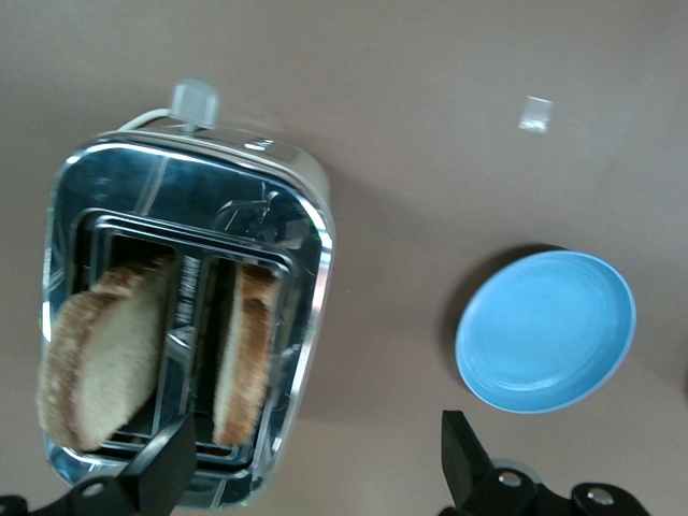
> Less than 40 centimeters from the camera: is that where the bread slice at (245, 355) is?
yep
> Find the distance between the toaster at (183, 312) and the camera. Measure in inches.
approximately 9.3 inches
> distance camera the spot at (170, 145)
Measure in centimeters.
approximately 21.0 centimeters
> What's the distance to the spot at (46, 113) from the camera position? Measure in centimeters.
approximately 35.8 centimeters
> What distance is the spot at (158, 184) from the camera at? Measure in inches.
approximately 8.3 inches
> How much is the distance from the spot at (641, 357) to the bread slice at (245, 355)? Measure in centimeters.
approximately 49.5 centimeters
